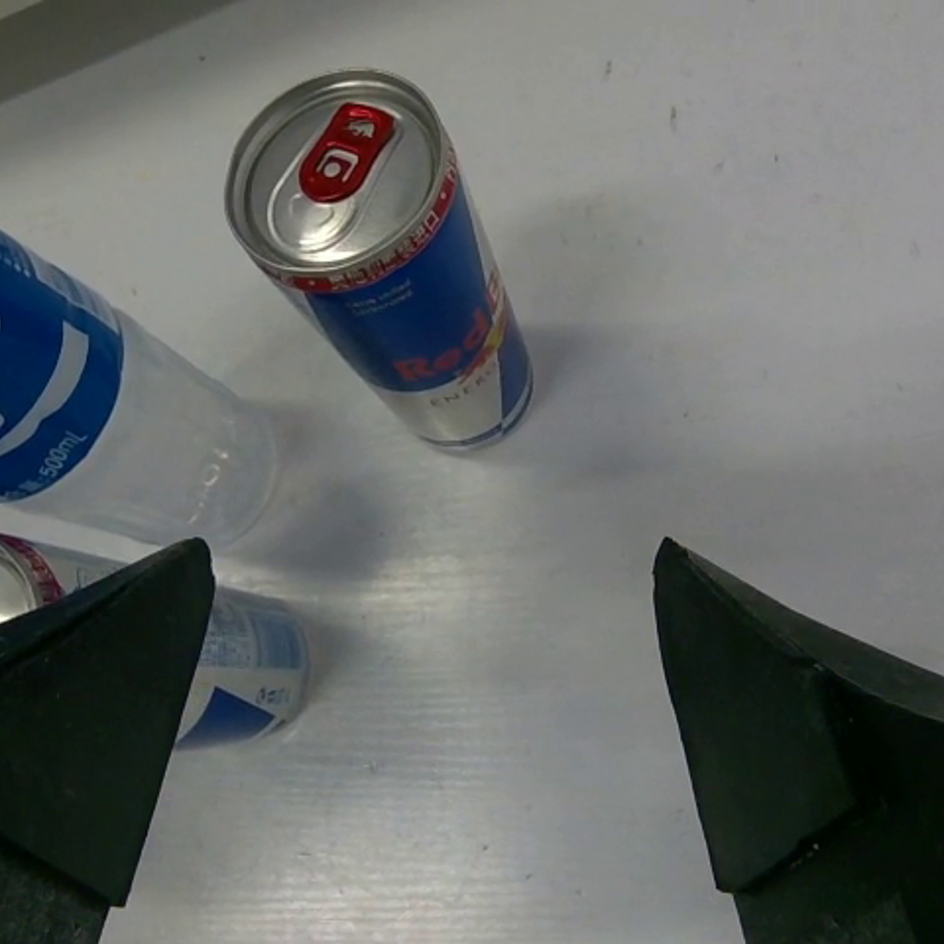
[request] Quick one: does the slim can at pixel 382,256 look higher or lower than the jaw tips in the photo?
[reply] Higher.
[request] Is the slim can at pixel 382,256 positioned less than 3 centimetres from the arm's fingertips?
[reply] No.
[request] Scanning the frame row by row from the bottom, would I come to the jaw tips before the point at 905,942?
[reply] No.
